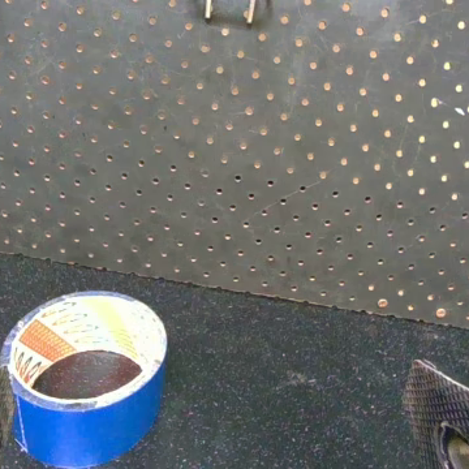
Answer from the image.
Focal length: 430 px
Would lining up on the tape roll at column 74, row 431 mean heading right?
No.

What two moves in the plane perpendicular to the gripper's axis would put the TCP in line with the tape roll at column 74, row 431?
Left by 6.9cm / down by 11.2cm.

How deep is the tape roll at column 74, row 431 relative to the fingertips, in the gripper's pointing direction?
Approx. 6.7cm.

